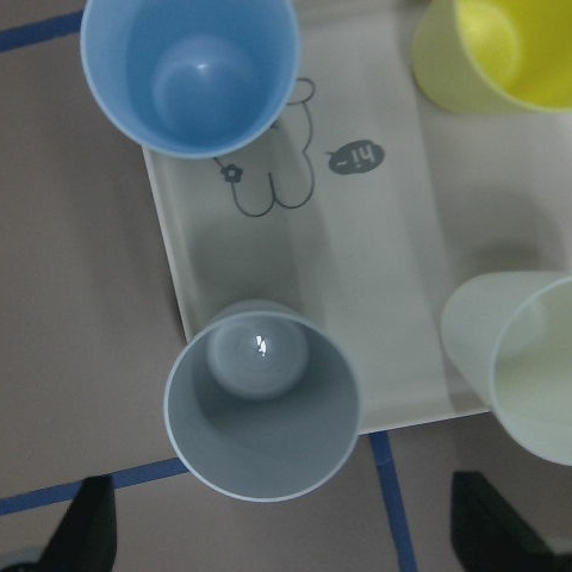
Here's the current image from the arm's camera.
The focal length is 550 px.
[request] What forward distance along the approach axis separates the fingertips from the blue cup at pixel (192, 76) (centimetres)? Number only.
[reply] 12.5
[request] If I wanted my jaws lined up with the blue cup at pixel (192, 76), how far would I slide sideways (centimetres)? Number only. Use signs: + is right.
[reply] -3.5
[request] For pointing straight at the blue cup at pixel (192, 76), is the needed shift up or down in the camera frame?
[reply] up
